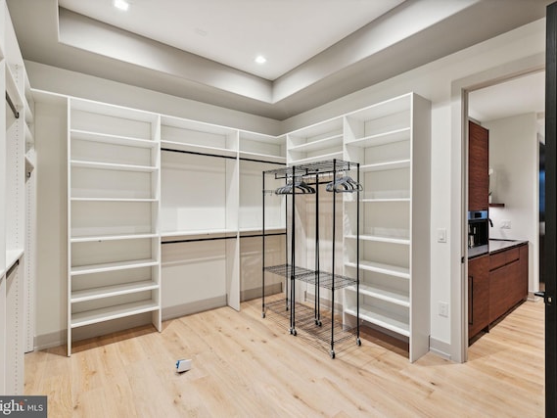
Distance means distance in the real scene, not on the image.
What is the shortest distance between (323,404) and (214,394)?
2.54ft

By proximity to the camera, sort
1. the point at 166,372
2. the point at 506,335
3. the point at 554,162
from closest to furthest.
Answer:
the point at 554,162 → the point at 166,372 → the point at 506,335

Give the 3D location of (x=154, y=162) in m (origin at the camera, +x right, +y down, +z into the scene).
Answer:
(-1.31, -0.49, 3.21)

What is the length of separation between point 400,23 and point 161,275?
130 inches

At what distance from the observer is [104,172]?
3133 millimetres

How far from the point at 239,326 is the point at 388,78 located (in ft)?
10.1

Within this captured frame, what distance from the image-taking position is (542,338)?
2.85 m

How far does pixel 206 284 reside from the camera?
3.80 metres

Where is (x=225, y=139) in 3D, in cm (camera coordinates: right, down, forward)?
(-69, -91, 394)

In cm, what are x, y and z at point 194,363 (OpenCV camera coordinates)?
(-71, 131, 256)

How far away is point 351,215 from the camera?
3104 millimetres

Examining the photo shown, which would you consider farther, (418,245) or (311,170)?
(311,170)

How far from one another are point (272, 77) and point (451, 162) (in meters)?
2.31

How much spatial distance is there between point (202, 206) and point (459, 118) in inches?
114

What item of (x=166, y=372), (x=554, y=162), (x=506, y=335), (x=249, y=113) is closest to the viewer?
(x=554, y=162)

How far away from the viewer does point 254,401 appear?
6.73 ft

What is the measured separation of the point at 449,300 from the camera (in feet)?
8.21

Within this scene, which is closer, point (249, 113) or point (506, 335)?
point (506, 335)

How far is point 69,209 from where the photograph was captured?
2.67 m

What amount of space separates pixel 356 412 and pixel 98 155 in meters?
3.22

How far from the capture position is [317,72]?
3096mm

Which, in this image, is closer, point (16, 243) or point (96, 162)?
point (16, 243)

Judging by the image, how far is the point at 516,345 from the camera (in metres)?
2.73
